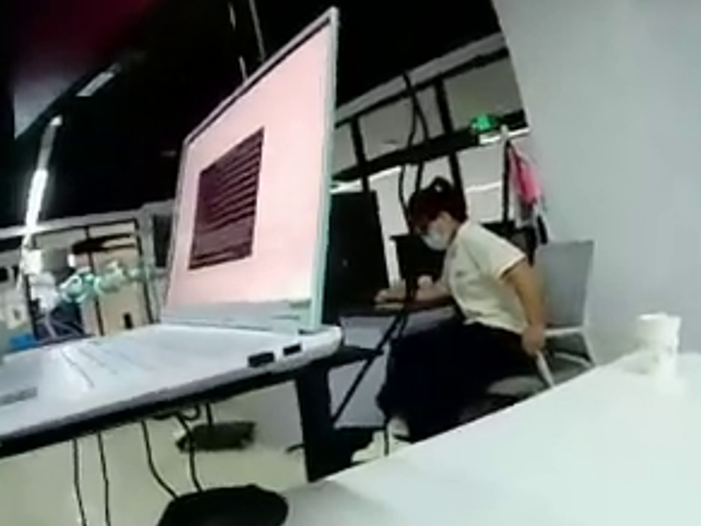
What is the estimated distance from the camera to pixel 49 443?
213 millimetres

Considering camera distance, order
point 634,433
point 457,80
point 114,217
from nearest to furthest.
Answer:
1. point 634,433
2. point 457,80
3. point 114,217

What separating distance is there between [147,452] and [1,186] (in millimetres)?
3541

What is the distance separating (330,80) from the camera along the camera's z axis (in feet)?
1.152

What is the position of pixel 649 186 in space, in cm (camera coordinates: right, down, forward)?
(147.3, -46.1, 217.0)

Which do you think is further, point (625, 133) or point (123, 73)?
point (625, 133)

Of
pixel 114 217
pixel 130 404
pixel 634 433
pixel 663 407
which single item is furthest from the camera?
pixel 114 217

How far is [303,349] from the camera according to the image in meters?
0.312

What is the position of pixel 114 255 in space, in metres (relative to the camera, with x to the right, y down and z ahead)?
(-2.417, -0.150, 4.875)

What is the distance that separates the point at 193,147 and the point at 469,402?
5.323ft

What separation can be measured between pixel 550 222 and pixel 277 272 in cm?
246.1

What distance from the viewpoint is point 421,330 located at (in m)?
1.948

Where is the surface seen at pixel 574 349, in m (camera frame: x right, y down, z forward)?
(0.962, 0.305, 1.986)

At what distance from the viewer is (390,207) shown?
14.379 feet

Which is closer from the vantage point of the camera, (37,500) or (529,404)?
(529,404)

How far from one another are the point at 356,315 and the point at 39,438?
1.914m

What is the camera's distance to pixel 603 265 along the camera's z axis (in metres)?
2.361

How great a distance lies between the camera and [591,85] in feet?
7.550

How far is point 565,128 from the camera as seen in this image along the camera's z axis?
2.436 meters

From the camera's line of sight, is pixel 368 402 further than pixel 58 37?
Yes

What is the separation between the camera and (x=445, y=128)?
386.9 centimetres

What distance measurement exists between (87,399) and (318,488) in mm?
214

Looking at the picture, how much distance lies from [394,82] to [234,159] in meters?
3.985
